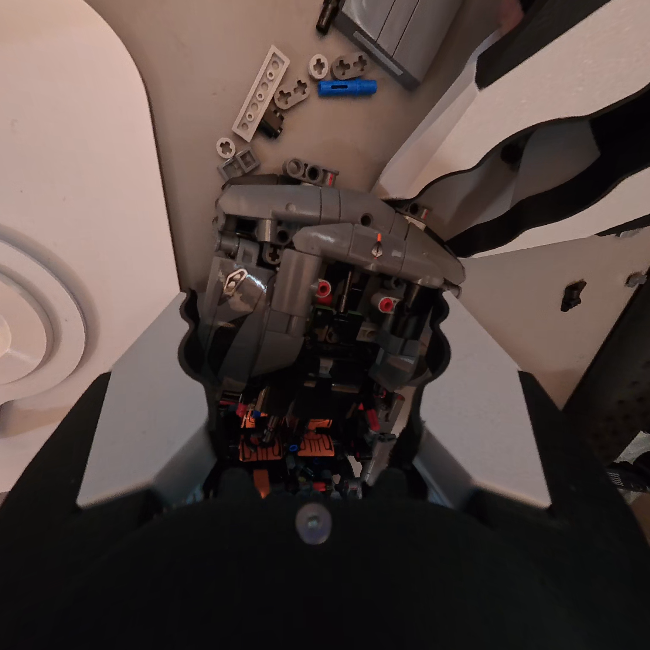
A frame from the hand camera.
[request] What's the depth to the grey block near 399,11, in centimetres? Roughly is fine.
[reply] 11cm
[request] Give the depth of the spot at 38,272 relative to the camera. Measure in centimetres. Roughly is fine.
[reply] 12cm
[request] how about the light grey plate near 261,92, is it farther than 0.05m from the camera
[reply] yes
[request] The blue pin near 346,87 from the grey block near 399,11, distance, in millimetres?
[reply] 29mm
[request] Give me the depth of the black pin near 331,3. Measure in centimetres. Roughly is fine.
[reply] 10cm
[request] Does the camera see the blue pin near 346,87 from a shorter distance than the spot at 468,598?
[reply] no
